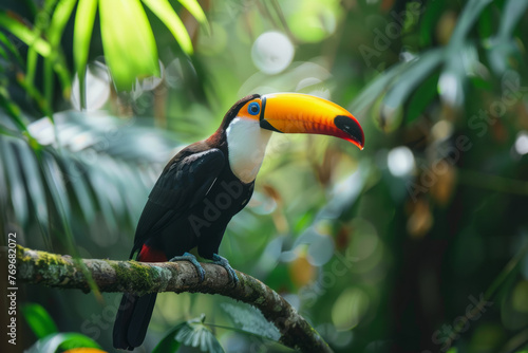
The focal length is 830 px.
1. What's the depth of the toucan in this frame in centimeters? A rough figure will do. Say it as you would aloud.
one hundred thirty-four centimetres
